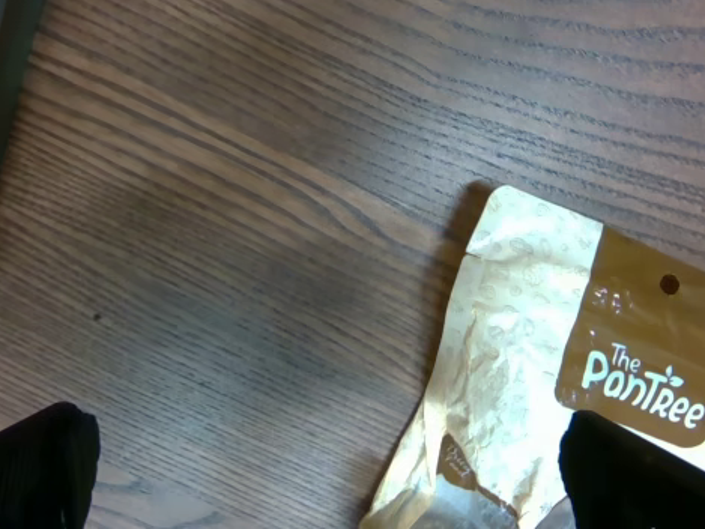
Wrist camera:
Q: Is the brown pouch less than 4 in from where the fingers end? Yes or no?
A: No.
